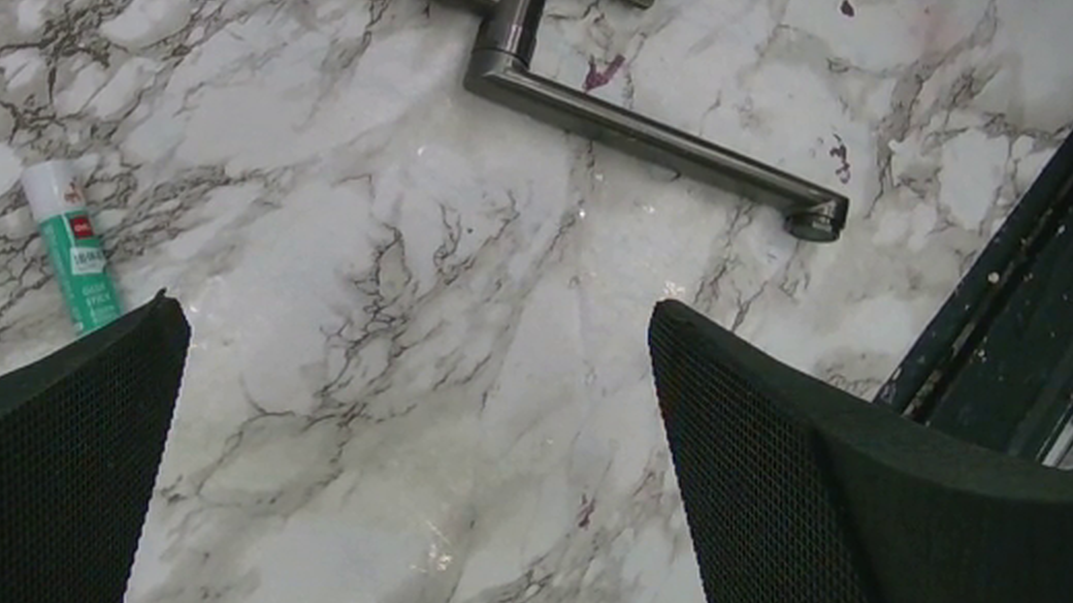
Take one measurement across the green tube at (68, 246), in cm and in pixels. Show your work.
Real size ≈ 2.0 cm
Opposite edges: (48, 254), (98, 236)
Apparent size = √((98 - 48)² + (254 - 236)²) = 53 px
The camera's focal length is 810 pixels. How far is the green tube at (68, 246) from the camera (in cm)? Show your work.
Depth = focal length · real size / apparent size = 810 · 2.0 / 53 = 30.6 cm
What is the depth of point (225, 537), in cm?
32.7
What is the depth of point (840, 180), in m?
0.409
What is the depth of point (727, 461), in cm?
11.0
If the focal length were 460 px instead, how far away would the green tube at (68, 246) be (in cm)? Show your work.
Depth = focal length · real size / apparent size = 460 · 2.0 / 53 = 17.4 cm
